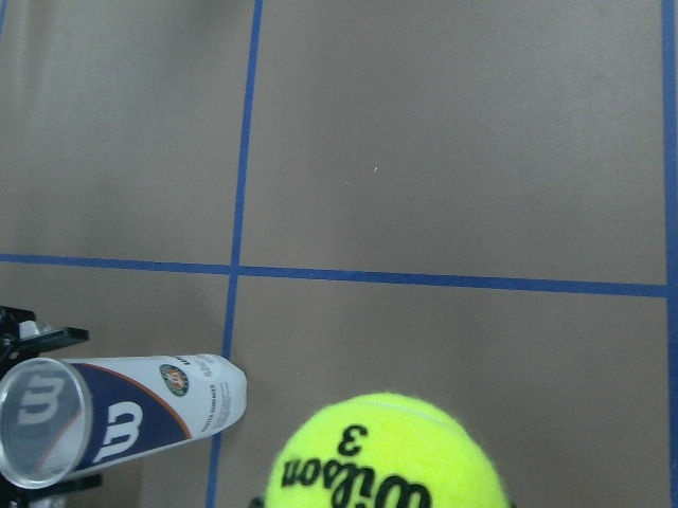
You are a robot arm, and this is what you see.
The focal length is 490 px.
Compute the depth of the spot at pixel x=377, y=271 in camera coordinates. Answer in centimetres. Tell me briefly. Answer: Depth: 46.1 cm.
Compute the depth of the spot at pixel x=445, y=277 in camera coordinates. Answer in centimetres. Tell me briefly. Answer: Depth: 44.1 cm.
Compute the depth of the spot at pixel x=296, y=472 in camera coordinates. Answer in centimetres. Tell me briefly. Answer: Depth: 11.9 cm.
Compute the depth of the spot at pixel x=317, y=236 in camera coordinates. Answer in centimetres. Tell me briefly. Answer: Depth: 48.4 cm.
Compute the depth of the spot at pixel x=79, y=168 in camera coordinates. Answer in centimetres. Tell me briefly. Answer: Depth: 58.4 cm.
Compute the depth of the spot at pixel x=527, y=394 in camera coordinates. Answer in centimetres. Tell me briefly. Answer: Depth: 40.9 cm.
